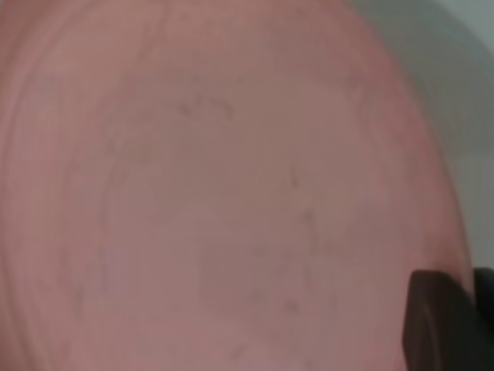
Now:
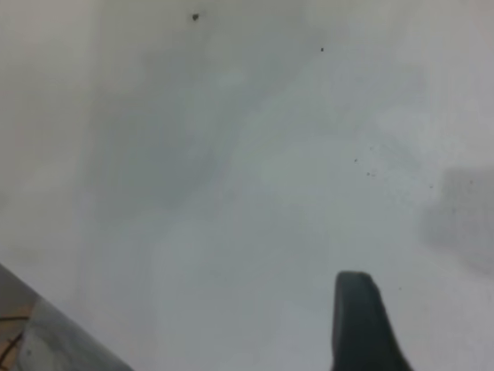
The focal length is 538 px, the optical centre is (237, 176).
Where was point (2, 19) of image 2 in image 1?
out of view
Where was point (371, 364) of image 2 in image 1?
on the gripper
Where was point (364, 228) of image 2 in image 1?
out of view
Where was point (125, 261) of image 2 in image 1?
out of view
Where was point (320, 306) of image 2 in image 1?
out of view
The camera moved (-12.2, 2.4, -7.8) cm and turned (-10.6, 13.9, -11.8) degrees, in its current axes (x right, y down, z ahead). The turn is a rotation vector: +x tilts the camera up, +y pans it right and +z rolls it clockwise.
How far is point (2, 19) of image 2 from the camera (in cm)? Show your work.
Same point in image 1: out of view, so can't triangulate
Depth by eye ~ 40.2 cm
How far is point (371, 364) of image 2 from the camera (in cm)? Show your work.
Same point in image 1: it moves with the camera, so can't triangulate
Depth by eye ~ 8.7 cm
